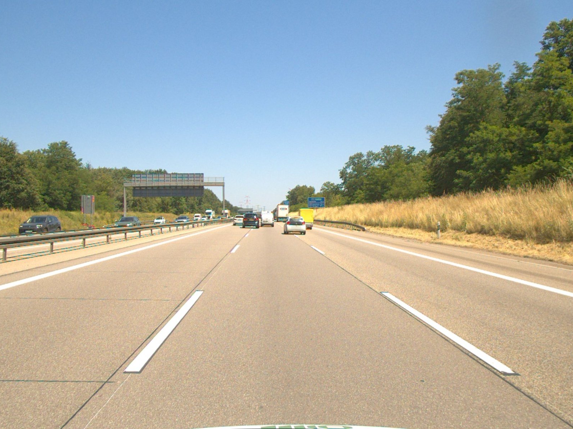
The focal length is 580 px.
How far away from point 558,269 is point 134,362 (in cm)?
1460

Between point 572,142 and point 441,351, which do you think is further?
point 572,142

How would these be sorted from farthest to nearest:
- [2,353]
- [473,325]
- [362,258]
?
1. [362,258]
2. [473,325]
3. [2,353]

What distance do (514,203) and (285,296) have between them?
967 inches

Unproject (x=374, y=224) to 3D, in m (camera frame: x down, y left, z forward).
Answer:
(1.06, -9.46, 62.30)

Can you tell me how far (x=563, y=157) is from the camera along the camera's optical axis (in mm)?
45275

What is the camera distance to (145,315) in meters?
8.60

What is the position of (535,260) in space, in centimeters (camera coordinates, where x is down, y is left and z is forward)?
(153, -880, 2058)

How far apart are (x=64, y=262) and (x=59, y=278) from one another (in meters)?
4.64

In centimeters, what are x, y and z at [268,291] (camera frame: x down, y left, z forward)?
(144, 36, 1137)

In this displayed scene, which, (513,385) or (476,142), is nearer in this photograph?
(513,385)

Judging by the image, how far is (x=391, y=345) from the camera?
678cm

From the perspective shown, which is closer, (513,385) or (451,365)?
(513,385)

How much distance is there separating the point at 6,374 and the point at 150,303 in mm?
4310

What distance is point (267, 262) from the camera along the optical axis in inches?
710

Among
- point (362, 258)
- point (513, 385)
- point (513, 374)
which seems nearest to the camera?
point (513, 385)

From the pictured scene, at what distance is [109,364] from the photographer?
18.8 ft

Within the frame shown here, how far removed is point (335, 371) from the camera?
5.55 meters

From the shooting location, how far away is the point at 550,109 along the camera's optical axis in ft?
177

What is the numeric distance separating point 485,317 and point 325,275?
246 inches

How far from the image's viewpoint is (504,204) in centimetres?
3293

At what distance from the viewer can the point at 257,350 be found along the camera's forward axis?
6.41m

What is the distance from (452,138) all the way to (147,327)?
61.5 metres
